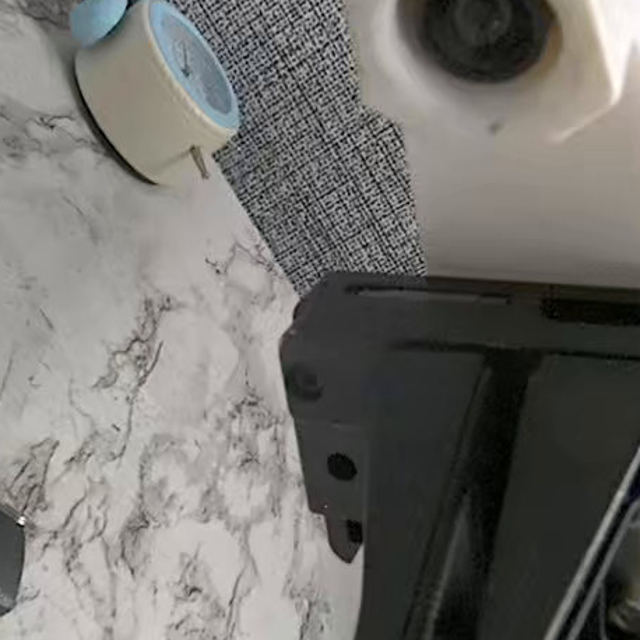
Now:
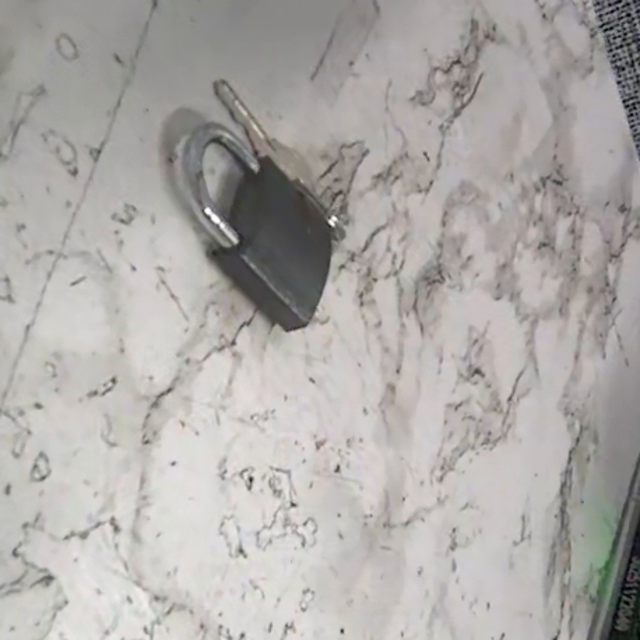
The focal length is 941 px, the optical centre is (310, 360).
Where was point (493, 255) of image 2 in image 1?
[196, 486]
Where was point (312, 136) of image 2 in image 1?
[1, 449]
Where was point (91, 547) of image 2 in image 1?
out of view
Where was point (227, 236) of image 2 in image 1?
out of view
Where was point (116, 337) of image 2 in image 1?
out of view
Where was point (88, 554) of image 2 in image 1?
out of view
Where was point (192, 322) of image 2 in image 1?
out of view
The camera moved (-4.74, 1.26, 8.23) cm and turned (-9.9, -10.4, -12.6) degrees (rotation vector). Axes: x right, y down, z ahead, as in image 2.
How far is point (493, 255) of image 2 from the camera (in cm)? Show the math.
Same point in image 1: (196, 486)
Lens distortion: small, but non-square pixels can throw off triangulation
Estimated depth ≈ 36.3 cm
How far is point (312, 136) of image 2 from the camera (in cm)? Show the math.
Same point in image 1: (1, 449)
Lens distortion: small, but non-square pixels can throw off triangulation
Estimated depth ≈ 27.3 cm
